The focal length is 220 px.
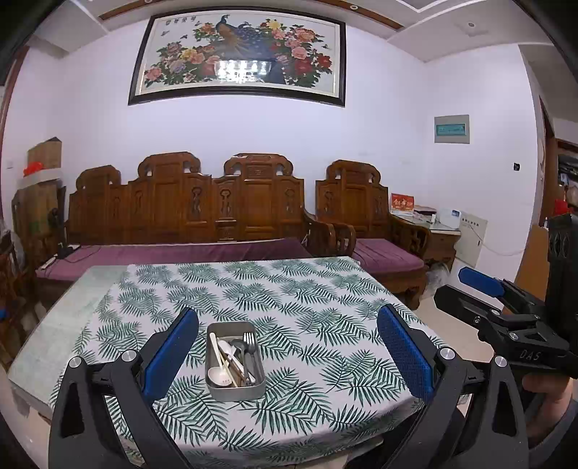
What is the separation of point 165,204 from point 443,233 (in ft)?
7.368

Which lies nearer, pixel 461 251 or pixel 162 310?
pixel 162 310

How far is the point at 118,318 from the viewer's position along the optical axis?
0.535m

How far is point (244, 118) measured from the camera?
1.486m

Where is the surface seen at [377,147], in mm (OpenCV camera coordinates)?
(815, -898, 1784)

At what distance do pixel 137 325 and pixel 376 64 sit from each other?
2.557 meters

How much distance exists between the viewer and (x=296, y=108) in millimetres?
1539

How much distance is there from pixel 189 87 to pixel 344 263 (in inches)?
67.03

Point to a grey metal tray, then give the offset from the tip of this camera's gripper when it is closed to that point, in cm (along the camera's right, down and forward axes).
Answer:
(217, 391), offset (-13.8, 24.9, 21.6)

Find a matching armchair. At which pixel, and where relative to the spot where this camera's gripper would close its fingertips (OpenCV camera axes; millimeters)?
[361, 209], offset (630, -344, 1702)

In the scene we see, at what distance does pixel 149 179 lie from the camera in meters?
1.418

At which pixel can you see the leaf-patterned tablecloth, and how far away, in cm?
[307,289], 83.2 cm

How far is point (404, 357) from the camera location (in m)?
0.081

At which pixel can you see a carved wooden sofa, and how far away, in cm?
(188, 206), 151.9 cm

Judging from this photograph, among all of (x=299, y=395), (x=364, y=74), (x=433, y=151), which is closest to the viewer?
(x=299, y=395)

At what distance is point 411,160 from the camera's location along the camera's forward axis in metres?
1.894

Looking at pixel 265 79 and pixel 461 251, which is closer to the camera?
pixel 265 79

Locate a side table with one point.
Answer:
(434, 227)

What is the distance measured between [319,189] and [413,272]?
97.0cm

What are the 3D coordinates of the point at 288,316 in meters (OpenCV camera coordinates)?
(-0.002, 0.221, 0.668)

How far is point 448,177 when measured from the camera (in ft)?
5.536

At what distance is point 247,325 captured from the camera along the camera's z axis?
1.801ft

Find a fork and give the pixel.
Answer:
(248, 339)
